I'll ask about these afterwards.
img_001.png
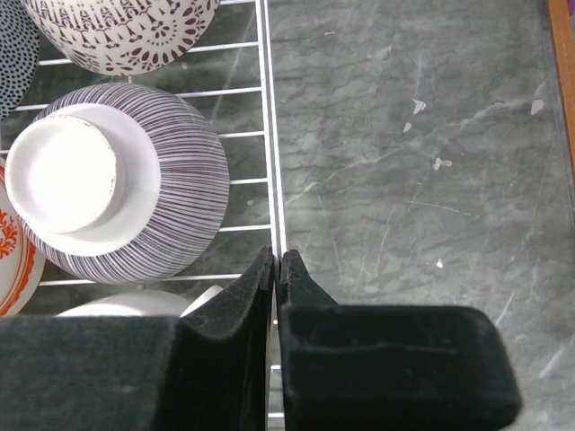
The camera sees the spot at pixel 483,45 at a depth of twenty-four centimetres.
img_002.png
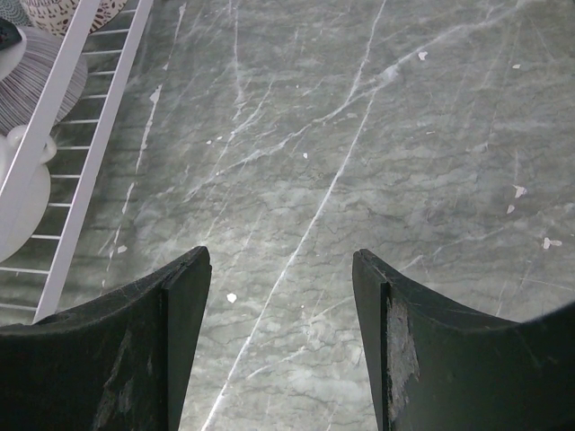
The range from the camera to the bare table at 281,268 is twenty-seven centimetres.
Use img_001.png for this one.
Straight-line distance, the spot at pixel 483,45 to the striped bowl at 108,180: twenty-four centimetres.
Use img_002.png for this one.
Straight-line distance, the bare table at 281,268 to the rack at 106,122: nineteen centimetres.
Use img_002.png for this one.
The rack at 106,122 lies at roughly twenty-nine centimetres from the camera.
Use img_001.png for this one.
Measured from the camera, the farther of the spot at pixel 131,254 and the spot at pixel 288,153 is the spot at pixel 288,153.
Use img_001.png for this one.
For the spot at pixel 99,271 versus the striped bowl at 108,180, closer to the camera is the striped bowl at 108,180.
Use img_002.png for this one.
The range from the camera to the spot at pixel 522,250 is twenty-four centimetres.
